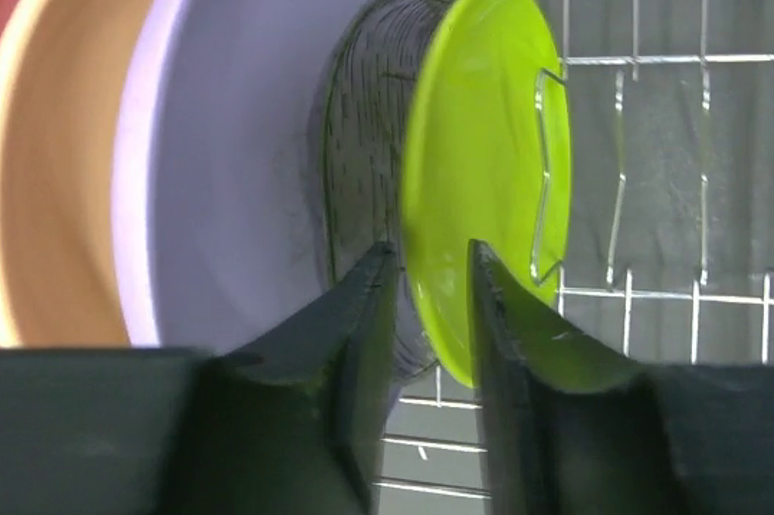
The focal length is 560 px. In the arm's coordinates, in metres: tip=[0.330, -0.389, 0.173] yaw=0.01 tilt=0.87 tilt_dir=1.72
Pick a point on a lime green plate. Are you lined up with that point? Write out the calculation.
Lime green plate: at (484, 154)
Where the gripper would land if lowered straight down: (434, 250)
Gap right in the picture ≈ 0.011 m
Gap up in the picture ≈ 0.027 m
Picture right, in the arm's axes = (cos(yaw), sin(yaw)) = (cos(0.01), sin(0.01)) = (1.000, 0.010)
Picture up, in the arm's axes = (-sin(yaw), cos(yaw)) = (-0.010, 1.000)
Move = gap right · picture right + gap up · picture up = 0.011 · (1.000, 0.010) + 0.027 · (-0.010, 1.000) = (0.011, 0.027) m
Goal = tip + move = (0.330, -0.389) + (0.011, 0.027) = (0.341, -0.362) m
Length of the move = √(0.011² + 0.027²) = 0.029 m
Lined up (within 0.02 m)? 0.029 ≥ 0.02, so no
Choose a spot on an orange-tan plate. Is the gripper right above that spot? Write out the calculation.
Orange-tan plate: at (75, 124)
Where the gripper would land if lowered straight down: (434, 250)
Gap right in the picture ≈ -0.080 m
Gap up in the picture ≈ 0.033 m
Picture right, in the arm's axes = (cos(yaw), sin(yaw)) = (cos(0.01), sin(0.01)) = (1.000, 0.010)
Picture up, in the arm's axes = (-sin(yaw), cos(yaw)) = (-0.010, 1.000)
Move = gap right · picture right + gap up · picture up = -0.080 · (1.000, 0.010) + 0.033 · (-0.010, 1.000) = (-0.080, 0.032) m
Goal = tip + move = (0.330, -0.389) + (-0.080, 0.032) = (0.250, -0.357) m
Length of the move = √((-0.080)² + 0.032²) = 0.086 m
Lined up (within 0.02 m)? 0.086 ≥ 0.02, so no
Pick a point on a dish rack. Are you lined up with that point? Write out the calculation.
Dish rack: at (707, 58)
Where the gripper would land if lowered straight down: (434, 250)
Gap right in the picture ≈ 0.111 m
Gap up in the picture ≈ 0.077 m
Picture right, in the arm's axes = (cos(yaw), sin(yaw)) = (cos(0.01), sin(0.01)) = (1.000, 0.010)
Picture up, in the arm's axes = (-sin(yaw), cos(yaw)) = (-0.010, 1.000)
Move = gap right · picture right + gap up · picture up = 0.111 · (1.000, 0.010) + 0.077 · (-0.010, 1.000) = (0.110, 0.078) m
Goal = tip + move = (0.330, -0.389) + (0.110, 0.078) = (0.440, -0.311) m
Length of the move = √(0.110² + 0.078²) = 0.135 m
Lined up (within 0.02 m)? 0.135 ≥ 0.02, so no
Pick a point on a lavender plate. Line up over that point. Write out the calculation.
Lavender plate: at (248, 111)
Where the gripper would land if lowered straight down: (434, 250)
Gap right in the picture ≈ -0.045 m
Gap up in the picture ≈ 0.036 m
Picture right, in the arm's axes = (cos(yaw), sin(yaw)) = (cos(0.01), sin(0.01)) = (1.000, 0.010)
Picture up, in the arm's axes = (-sin(yaw), cos(yaw)) = (-0.010, 1.000)
Move = gap right · picture right + gap up · picture up = -0.045 · (1.000, 0.010) + 0.036 · (-0.010, 1.000) = (-0.045, 0.036) m
Goal = tip + move = (0.330, -0.389) + (-0.045, 0.036) = (0.285, -0.353) m
Length of the move = √((-0.045)² + 0.036²) = 0.058 m
Already lined up (within 0.02 m)? 0.058 ≥ 0.02, so no
